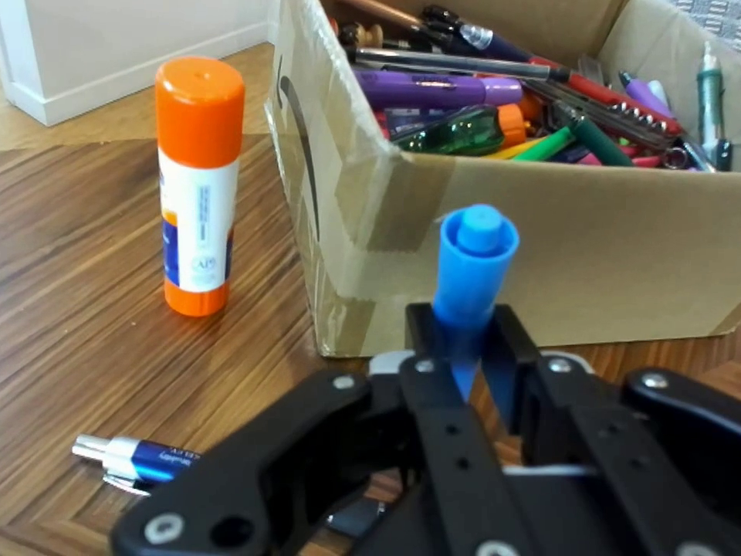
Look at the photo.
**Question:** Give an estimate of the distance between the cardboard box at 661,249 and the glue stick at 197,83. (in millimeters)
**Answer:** 187 millimeters

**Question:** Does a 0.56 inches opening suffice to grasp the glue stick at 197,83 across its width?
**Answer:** no

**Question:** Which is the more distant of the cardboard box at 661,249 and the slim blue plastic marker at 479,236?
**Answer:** the cardboard box

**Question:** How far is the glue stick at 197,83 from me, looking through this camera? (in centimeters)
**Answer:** 17 centimeters

